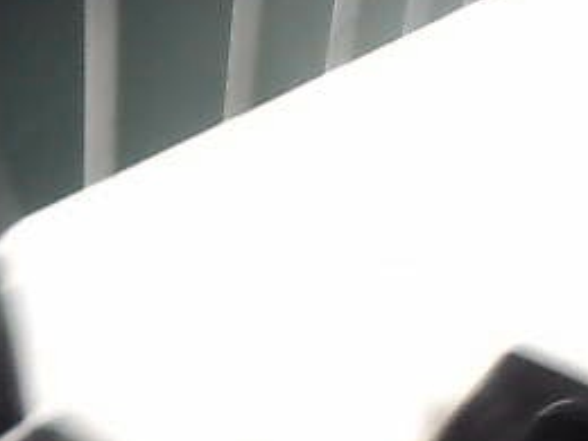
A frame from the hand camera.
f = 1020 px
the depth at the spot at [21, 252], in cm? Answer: 30.1 cm
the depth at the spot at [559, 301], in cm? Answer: 42.2 cm
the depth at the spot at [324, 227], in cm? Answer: 44.8 cm
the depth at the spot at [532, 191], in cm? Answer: 51.1 cm
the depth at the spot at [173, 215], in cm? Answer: 35.2 cm
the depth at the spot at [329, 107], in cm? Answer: 43.6 cm
